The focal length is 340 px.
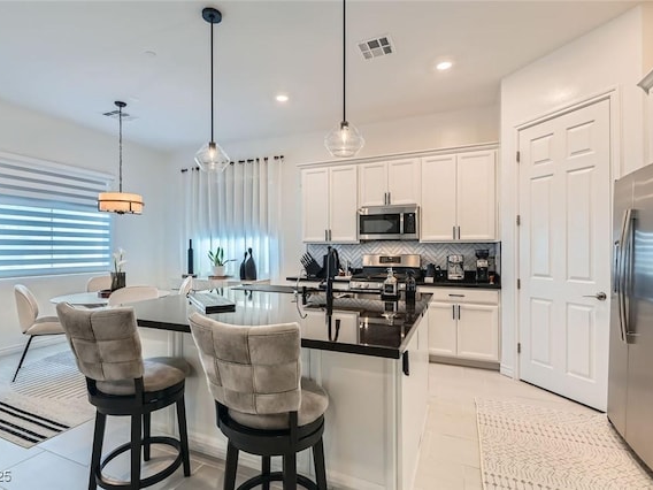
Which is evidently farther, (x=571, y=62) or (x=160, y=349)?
(x=571, y=62)

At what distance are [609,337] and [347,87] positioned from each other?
127 inches

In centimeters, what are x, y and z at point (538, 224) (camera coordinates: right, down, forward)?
(199, -19, 331)

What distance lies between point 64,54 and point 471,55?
365 cm

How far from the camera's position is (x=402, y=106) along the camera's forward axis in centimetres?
425

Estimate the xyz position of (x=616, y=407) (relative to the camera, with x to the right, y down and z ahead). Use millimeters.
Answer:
(1988, 1117, 2433)

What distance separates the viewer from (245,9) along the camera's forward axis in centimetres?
248

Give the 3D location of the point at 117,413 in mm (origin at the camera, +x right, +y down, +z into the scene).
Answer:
(-1018, 821, 1634)

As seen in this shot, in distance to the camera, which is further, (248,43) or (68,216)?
(68,216)

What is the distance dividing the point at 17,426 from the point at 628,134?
5.03 metres

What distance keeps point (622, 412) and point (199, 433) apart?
2.76m

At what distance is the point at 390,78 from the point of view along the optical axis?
3.55 meters

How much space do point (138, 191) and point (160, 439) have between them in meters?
4.74

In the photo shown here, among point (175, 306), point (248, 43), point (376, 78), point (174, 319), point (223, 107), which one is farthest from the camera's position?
point (223, 107)

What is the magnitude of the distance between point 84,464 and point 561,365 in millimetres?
3690

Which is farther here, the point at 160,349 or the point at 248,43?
the point at 248,43

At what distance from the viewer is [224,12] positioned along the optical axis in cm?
250

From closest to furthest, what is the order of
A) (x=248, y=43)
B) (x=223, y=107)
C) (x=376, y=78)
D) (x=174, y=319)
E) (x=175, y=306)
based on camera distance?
(x=174, y=319)
(x=175, y=306)
(x=248, y=43)
(x=376, y=78)
(x=223, y=107)

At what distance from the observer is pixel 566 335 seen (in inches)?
121

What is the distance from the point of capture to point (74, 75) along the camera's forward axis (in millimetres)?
3342

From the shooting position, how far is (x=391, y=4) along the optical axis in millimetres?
2473

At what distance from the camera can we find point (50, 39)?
275cm

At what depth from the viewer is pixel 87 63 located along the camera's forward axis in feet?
10.3
